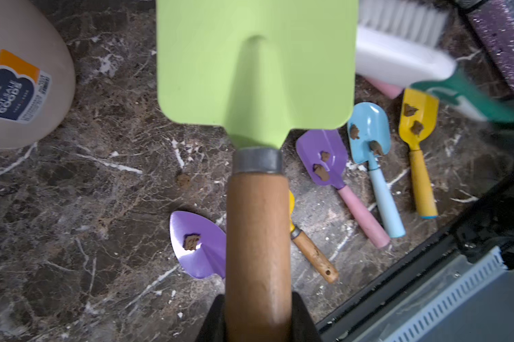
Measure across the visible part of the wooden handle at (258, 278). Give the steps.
True span ≈ 2.0 cm
Endpoints: (226, 278), (290, 278)
Apparent span = 290 − 226 = 64 px
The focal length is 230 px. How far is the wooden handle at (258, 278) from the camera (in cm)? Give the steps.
Depth = focal length × true span ÷ apparent span = 230 × 2.0 ÷ 64 = 7.2 cm
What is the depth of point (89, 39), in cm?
30.3
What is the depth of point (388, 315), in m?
0.376
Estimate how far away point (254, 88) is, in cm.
8.2
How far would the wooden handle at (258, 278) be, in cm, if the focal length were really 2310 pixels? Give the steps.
Depth = focal length × true span ÷ apparent span = 2310 × 2.0 ÷ 64 = 72.2 cm
